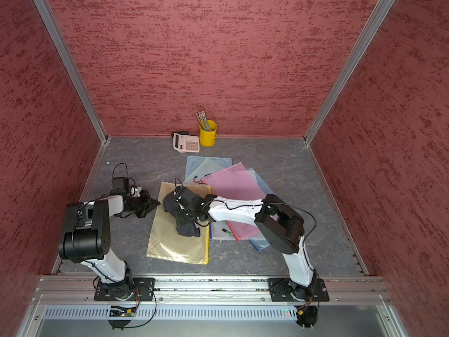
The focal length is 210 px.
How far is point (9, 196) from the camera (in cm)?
64.1
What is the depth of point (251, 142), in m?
1.221
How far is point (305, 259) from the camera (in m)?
0.587
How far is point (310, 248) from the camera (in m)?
0.852
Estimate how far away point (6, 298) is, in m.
0.633
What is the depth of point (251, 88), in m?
1.007
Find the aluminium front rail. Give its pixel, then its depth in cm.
(173, 291), 76.5 cm
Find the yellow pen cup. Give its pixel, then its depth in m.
(207, 139), 1.159 m
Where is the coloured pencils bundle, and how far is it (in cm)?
(200, 115), 109.7 cm
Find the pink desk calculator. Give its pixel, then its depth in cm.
(184, 142), 117.7 cm
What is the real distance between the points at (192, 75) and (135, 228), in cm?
70.8
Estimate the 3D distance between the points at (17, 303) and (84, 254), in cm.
45.9
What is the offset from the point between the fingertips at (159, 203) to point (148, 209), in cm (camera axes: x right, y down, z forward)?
-3.2, 0.9, -7.6
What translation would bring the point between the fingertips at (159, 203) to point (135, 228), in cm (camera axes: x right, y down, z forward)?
-9.3, 9.4, -4.7
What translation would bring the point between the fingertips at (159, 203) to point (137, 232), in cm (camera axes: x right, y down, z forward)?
-7.9, 10.9, -5.8
